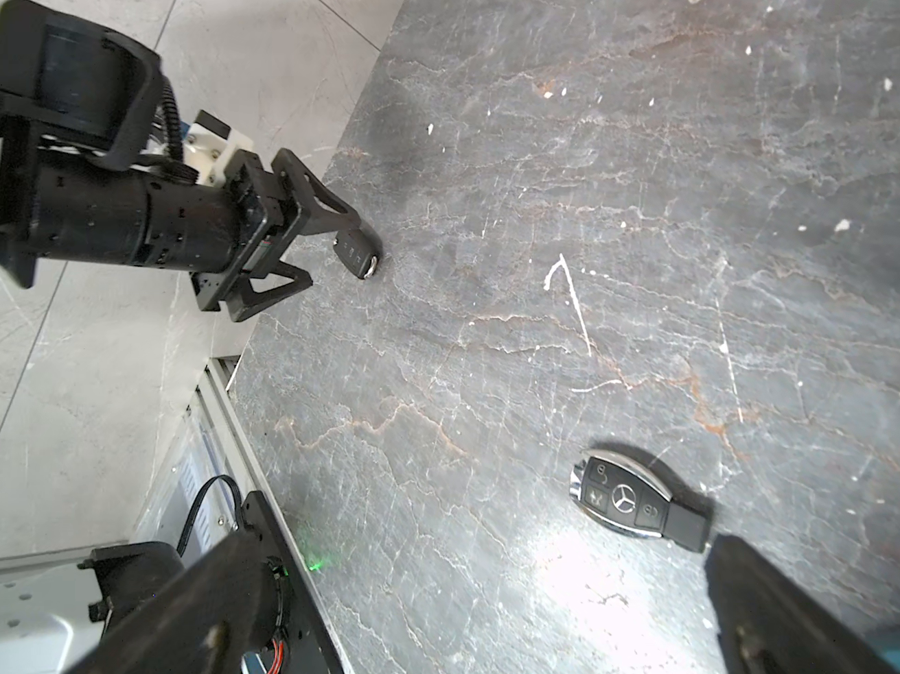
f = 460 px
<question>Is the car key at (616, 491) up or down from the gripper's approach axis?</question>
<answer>Down.</answer>
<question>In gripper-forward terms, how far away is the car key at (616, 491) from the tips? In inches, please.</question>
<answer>About 4.5 in.</answer>
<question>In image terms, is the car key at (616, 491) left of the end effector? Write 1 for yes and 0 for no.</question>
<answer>0</answer>
